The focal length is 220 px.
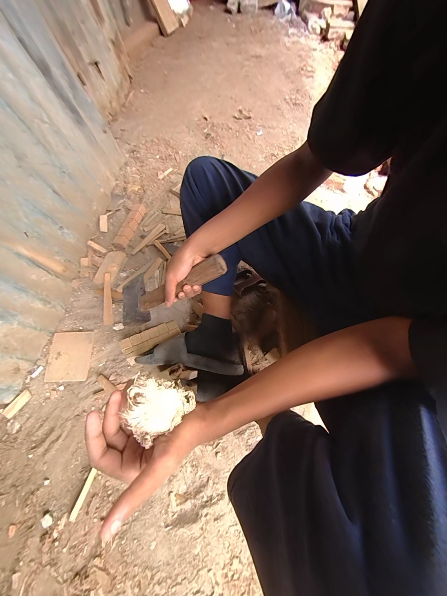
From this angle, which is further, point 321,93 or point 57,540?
point 321,93

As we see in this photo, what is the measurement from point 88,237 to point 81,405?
55.8 centimetres

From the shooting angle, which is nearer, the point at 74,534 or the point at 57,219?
the point at 74,534

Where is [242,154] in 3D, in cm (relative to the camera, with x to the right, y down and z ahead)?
(8.7, -64.0, 99.2)

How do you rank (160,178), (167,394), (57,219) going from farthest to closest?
(160,178) → (57,219) → (167,394)

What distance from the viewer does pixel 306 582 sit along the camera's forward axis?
0.148 meters

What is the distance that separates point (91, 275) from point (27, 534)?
650mm

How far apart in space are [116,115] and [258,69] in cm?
82.3

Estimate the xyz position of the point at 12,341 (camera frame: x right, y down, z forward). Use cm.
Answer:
(-54.0, 11.2, 57.0)

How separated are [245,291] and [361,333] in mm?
424

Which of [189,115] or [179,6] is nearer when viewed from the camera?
[189,115]

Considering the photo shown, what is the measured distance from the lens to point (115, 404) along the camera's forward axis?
0.743ft

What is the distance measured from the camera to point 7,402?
57.8 centimetres

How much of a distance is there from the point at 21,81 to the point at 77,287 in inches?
21.17

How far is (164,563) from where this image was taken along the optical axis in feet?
1.457

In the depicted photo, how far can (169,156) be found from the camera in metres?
0.995

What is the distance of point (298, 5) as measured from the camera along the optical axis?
1469 millimetres

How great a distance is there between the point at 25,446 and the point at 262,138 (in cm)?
136.6

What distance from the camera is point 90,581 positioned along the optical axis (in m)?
0.446

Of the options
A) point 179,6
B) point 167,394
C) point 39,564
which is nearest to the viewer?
point 167,394

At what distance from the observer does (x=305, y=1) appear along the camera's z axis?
1441 millimetres

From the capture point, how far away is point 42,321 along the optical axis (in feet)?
2.070

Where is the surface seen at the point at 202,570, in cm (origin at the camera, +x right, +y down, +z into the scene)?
(-4.2, 53.8, 43.9)
